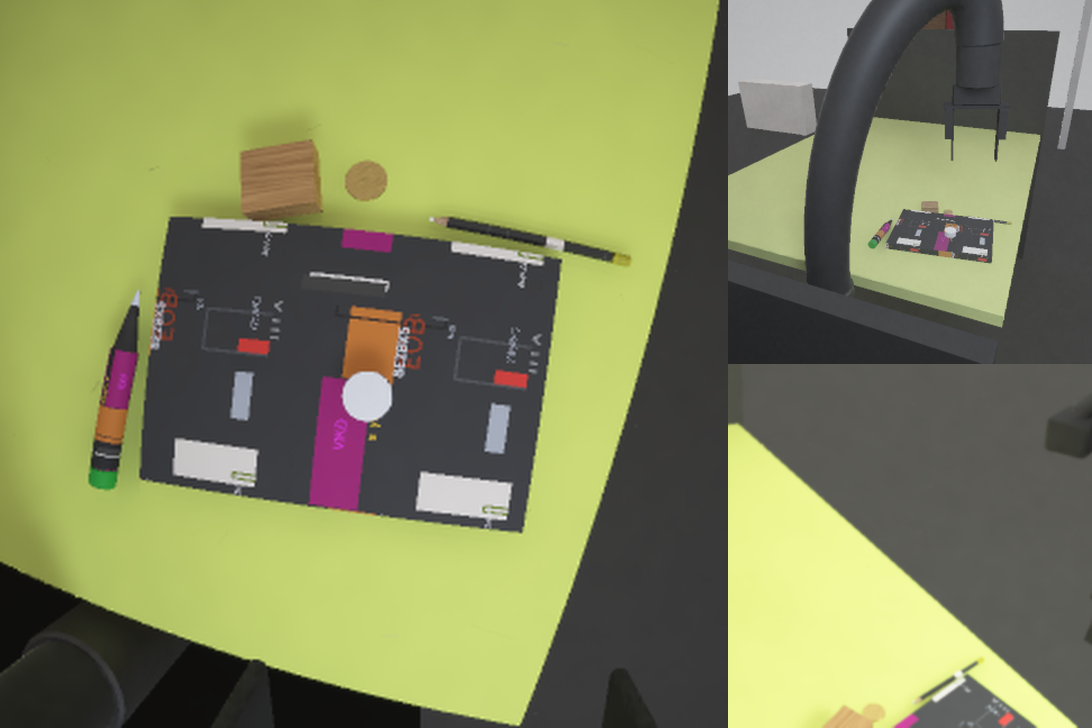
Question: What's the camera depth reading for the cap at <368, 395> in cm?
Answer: 32.0cm

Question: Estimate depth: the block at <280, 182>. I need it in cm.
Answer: 33.1cm

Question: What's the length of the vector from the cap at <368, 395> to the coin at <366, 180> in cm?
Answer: 12.8cm

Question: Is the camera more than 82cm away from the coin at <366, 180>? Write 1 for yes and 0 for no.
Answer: 0

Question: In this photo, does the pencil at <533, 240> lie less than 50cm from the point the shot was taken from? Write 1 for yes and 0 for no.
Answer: 1

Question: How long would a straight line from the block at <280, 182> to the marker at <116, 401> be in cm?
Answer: 16.0cm

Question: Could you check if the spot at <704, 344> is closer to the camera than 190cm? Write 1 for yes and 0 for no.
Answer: 1

